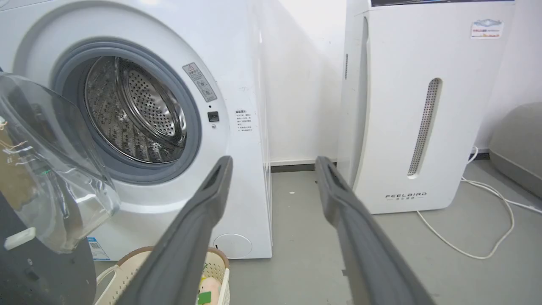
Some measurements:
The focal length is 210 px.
Prompt: I need to know if the surface at (108,72) is closer than 34 centimeters to the camera.
Response: no

Prompt: What distance separates the surface at (100,265) from the camera? Reply in plain English.
Response: I'd say 66.0 centimeters.

Prompt: Estimate depth: the surface at (365,215). Reply in plain English.
Response: 7.6 centimeters from the camera.

